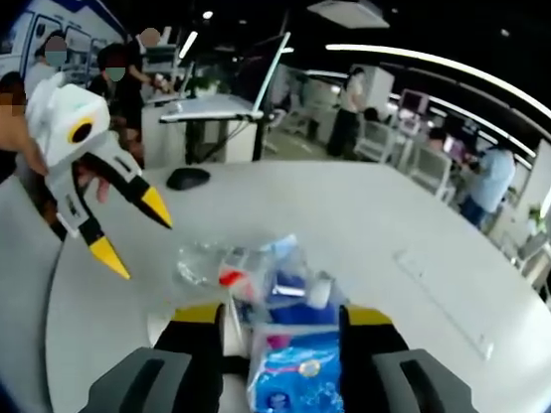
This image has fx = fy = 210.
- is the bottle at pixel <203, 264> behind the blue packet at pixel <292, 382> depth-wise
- yes
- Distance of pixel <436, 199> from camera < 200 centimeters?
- yes
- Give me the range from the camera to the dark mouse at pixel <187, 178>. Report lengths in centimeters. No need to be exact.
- About 42 centimeters.
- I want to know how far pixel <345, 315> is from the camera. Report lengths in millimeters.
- The camera is 90 millimeters from pixel <345, 315>.
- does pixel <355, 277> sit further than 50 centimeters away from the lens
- no
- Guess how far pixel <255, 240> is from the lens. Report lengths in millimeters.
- 329 millimeters, roughly.
